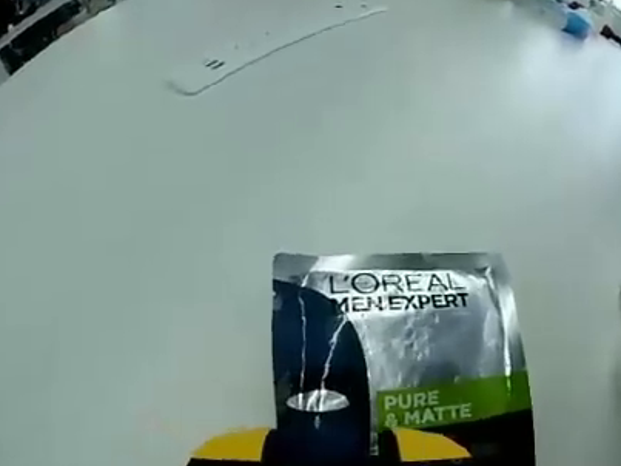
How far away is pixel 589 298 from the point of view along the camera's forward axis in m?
0.141

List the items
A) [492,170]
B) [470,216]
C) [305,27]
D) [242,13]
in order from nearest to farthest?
[470,216]
[492,170]
[305,27]
[242,13]

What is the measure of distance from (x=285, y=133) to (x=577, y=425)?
0.242 metres

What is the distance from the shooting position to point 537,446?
0.100 metres

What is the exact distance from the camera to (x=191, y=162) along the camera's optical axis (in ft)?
0.632

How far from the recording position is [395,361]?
0.124 meters

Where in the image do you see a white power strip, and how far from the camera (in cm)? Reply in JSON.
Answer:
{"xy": [267, 43], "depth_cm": 28.0}

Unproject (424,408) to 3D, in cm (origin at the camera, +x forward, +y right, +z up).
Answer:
(11.2, 4.6, -7.0)

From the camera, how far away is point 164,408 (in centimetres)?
11.8

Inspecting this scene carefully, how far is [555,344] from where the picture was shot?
12.8 cm

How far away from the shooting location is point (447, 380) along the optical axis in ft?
0.391

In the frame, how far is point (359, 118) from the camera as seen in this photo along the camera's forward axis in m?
0.212

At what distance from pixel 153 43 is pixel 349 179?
0.320 m

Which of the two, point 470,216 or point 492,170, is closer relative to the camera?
point 470,216

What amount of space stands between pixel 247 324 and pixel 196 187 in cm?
8.9

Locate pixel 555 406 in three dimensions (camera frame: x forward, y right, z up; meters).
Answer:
(0.110, 0.122, -0.081)

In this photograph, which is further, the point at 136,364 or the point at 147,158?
the point at 147,158

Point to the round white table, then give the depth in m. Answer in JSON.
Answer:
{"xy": [105, 222], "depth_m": 0.171}

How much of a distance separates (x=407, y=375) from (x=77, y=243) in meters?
0.198
